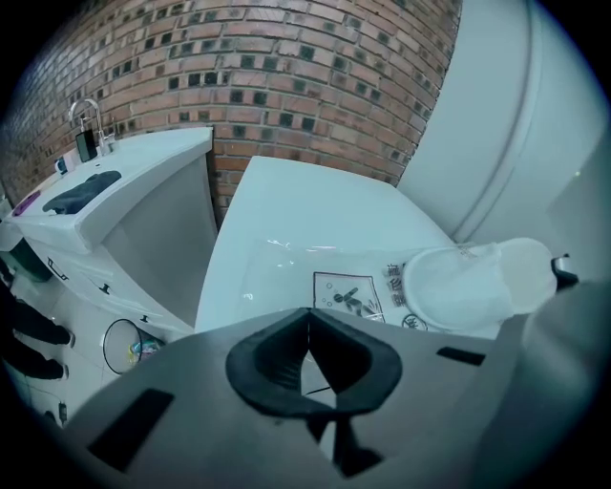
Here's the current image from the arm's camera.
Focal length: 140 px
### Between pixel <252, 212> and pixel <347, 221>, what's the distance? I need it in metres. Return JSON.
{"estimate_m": 0.158}

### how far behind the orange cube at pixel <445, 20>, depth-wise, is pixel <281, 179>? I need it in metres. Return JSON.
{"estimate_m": null}

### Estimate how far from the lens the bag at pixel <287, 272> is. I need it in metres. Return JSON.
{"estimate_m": 0.145}

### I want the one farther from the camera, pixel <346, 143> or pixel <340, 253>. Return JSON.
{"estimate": "pixel <346, 143>"}

